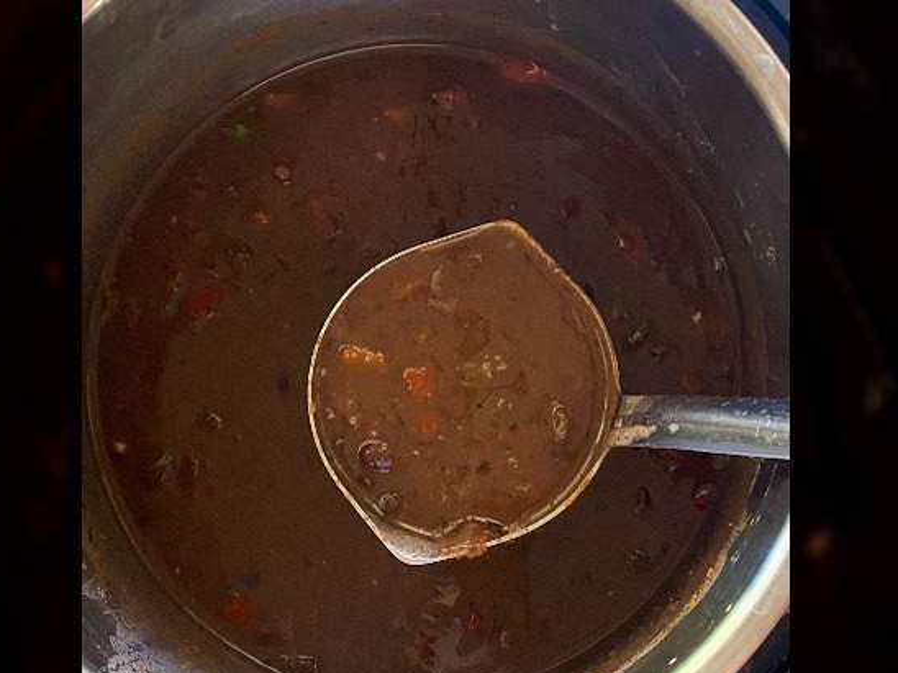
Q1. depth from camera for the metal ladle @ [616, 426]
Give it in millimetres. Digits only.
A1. 399

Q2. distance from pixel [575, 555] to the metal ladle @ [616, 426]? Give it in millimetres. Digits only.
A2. 68

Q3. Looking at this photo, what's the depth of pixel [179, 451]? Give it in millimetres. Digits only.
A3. 442

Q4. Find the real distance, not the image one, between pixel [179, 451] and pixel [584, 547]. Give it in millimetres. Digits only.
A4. 148

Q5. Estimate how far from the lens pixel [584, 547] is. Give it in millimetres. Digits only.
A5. 446

